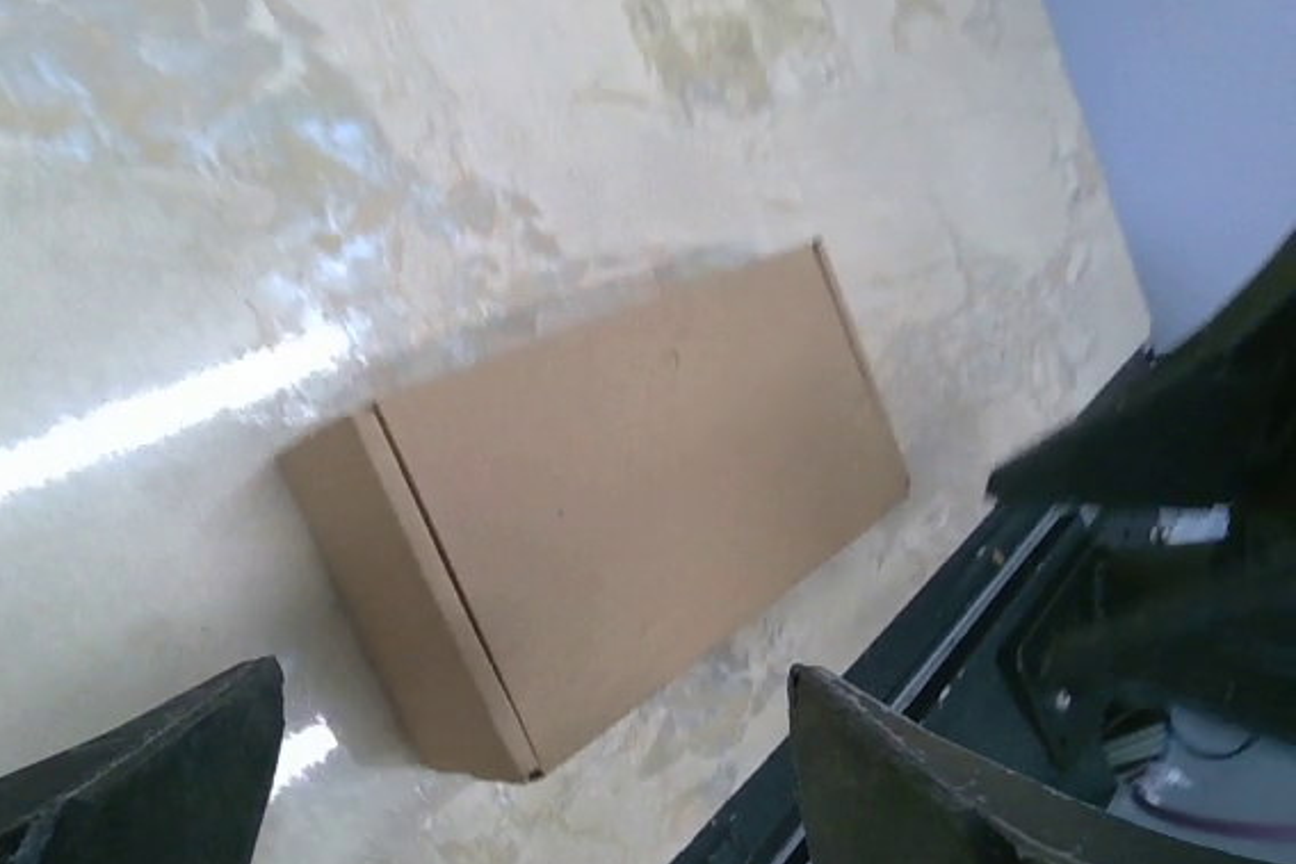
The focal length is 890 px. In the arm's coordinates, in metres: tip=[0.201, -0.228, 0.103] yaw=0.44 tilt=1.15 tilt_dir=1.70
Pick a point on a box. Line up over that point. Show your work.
Box: at (548, 525)
Where the gripper would land: (326, 693)
Gap right in the picture: about 0.031 m
Gap up in the picture: about 0.038 m
Picture right, in the arm's axes = (cos(yaw), sin(yaw)) = (cos(0.44), sin(0.44)) = (0.905, 0.426)
Picture up, in the arm's axes = (-sin(yaw), cos(yaw)) = (-0.426, 0.905)
Move = gap right * picture right + gap up * picture up = 0.031 * (0.905, 0.426) + 0.038 * (-0.426, 0.905) = (0.012, 0.048) m
New position = tip + move = (0.201, -0.228) + (0.012, 0.048) = (0.213, -0.180) m
Distance to move = sqrt(0.012^2 + 0.048^2) = 0.049 m
Already lined up (within 0.02 m)? 0.049 >= 0.02, so no
